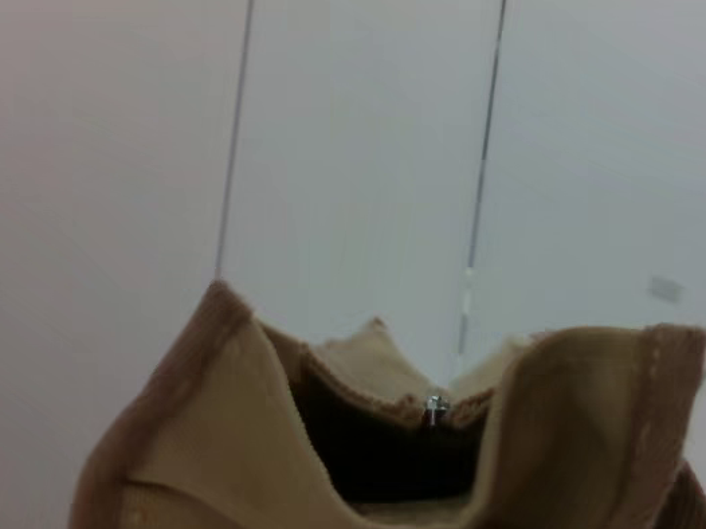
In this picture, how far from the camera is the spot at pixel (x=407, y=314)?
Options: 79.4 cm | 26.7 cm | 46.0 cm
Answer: 79.4 cm
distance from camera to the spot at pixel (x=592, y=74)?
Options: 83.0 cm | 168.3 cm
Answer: 83.0 cm
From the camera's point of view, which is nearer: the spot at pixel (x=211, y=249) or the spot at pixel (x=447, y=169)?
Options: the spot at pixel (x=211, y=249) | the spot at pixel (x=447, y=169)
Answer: the spot at pixel (x=211, y=249)
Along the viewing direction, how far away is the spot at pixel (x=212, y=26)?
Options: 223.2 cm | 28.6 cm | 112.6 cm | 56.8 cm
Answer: 56.8 cm
